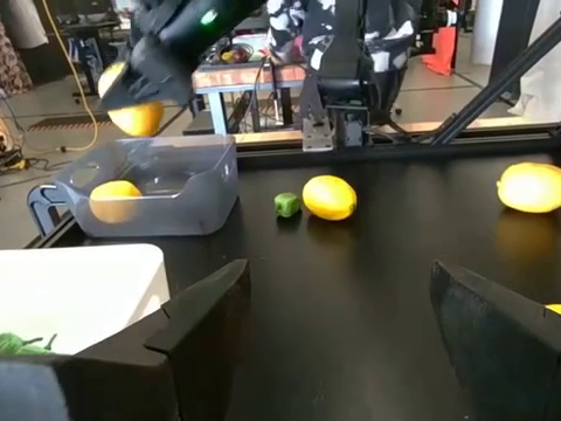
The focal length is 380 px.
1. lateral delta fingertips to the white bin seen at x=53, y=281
216 millimetres to the left
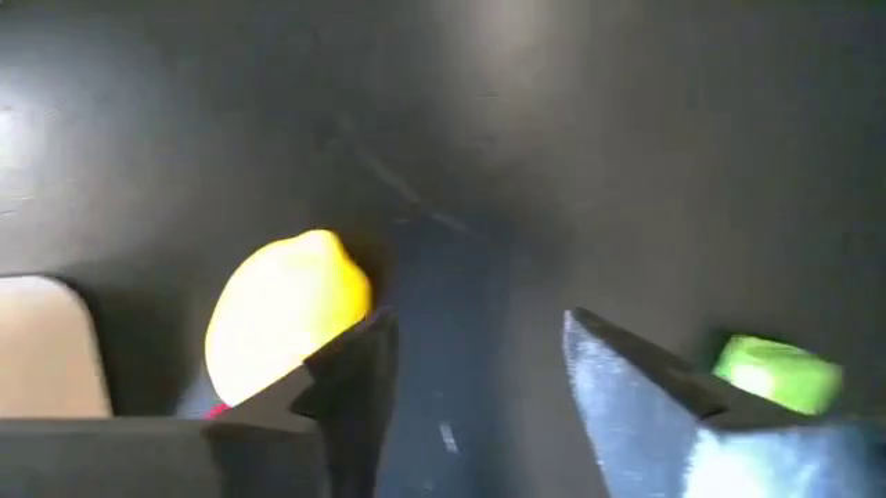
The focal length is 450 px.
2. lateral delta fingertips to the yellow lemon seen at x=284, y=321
64 millimetres to the left
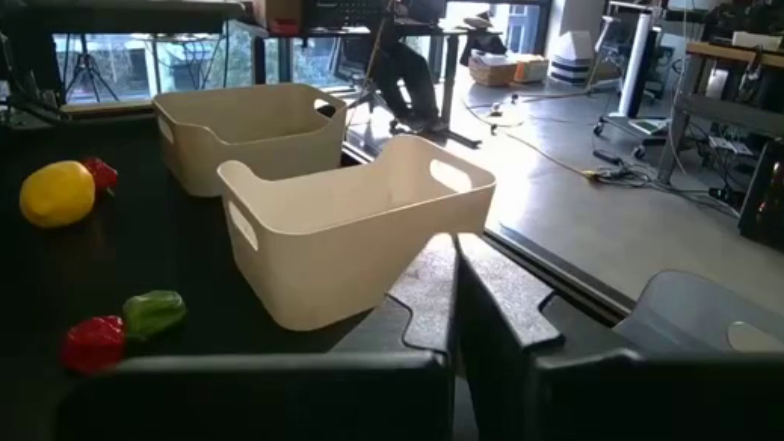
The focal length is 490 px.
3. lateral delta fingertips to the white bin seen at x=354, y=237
50 millimetres to the left
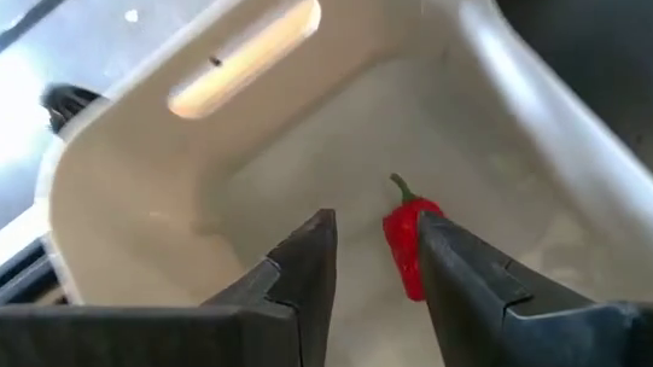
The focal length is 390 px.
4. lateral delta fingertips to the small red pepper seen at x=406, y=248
12 millimetres to the right
